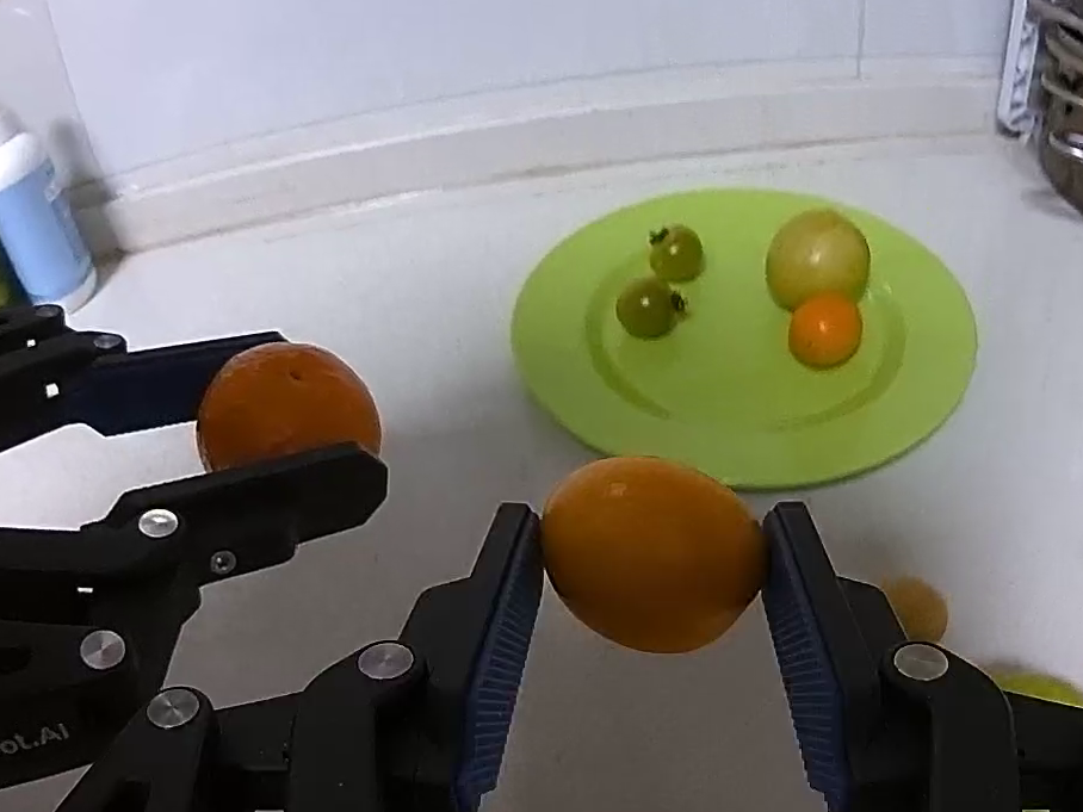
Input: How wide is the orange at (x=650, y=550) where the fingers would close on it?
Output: My estimate is 1.4 in.
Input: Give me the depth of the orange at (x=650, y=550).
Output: 4.0 in from the camera.
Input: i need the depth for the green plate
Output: Its depth is about 12.6 in.
